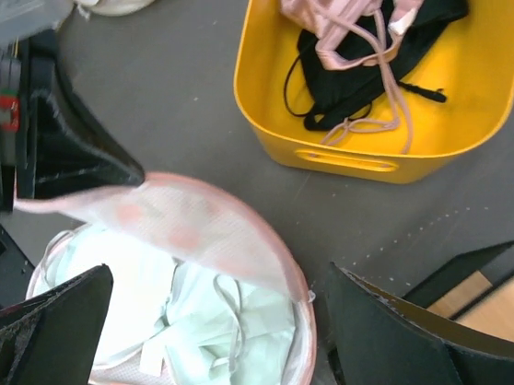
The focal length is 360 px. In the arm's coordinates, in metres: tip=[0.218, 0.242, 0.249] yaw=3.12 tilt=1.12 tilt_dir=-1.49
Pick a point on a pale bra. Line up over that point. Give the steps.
Pale bra: pixel (208, 332)
Going straight down, the gripper lands at: (260, 294)
Error right in the picture ≈ -0.048 m
Error up in the picture ≈ -0.033 m
Picture right, in the arm's axes = (cos(yaw), sin(yaw)) = (cos(3.12), sin(3.12)) = (-1.000, 0.022)
Picture up, in the arm's axes = (-sin(yaw), cos(yaw)) = (-0.022, -1.000)
Move = error right * picture right + error up * picture up = -0.048 * (-1.000, 0.022) + (-0.033) * (-0.022, -1.000) = (0.049, 0.032) m
Target = tip + move = (0.218, 0.242) + (0.049, 0.032) = (0.267, 0.274) m
Distance to move = sqrt(0.049^2 + 0.032^2) = 0.059 m
Lined up already (within 0.02 m)? 0.059 >= 0.02, so no
